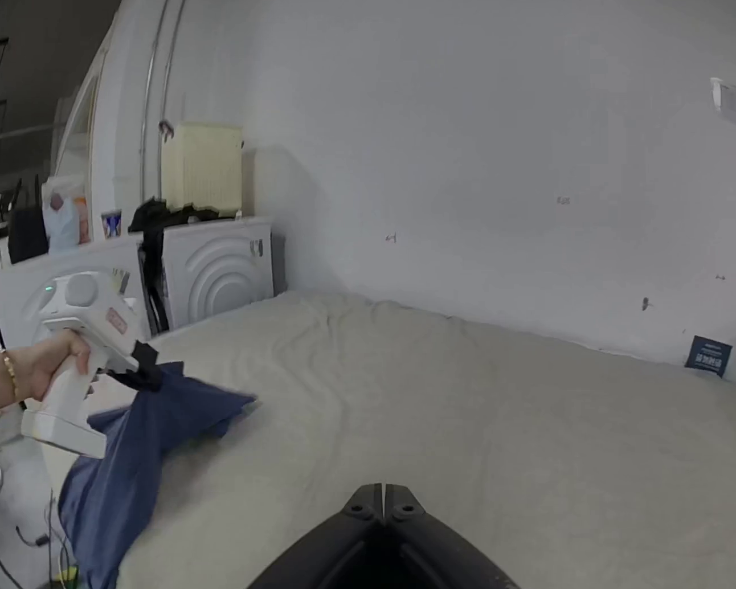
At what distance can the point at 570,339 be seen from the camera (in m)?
0.98

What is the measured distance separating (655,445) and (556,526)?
325 mm

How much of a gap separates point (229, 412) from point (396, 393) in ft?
1.06

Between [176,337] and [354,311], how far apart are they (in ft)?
2.02

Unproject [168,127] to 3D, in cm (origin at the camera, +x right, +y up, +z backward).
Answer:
(-96.4, 84.6, -127.0)

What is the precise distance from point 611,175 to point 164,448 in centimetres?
134.0

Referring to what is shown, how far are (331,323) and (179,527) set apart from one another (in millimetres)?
768

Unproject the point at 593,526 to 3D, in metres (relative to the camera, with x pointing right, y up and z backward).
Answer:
(0.297, -0.293, -0.275)

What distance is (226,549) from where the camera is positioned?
0.907ft

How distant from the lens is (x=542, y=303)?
102.3cm

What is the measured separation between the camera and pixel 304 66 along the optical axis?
139.0cm

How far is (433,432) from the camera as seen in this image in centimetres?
50.1

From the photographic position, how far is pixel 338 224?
1455mm

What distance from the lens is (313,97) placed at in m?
1.40

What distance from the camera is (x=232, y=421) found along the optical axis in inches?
20.45

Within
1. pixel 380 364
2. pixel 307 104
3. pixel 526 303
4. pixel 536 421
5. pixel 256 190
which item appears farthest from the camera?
pixel 256 190

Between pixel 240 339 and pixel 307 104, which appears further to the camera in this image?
pixel 307 104

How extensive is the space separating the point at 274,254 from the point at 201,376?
1.14 meters

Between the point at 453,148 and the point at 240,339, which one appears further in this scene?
the point at 453,148

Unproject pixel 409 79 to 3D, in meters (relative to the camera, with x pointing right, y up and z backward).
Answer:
(0.149, 0.875, -1.129)

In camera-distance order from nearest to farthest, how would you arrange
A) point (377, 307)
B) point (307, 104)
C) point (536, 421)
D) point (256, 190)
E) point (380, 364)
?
point (536, 421) < point (380, 364) < point (377, 307) < point (307, 104) < point (256, 190)

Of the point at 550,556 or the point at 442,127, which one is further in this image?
the point at 442,127

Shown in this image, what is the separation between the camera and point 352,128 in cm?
131.7
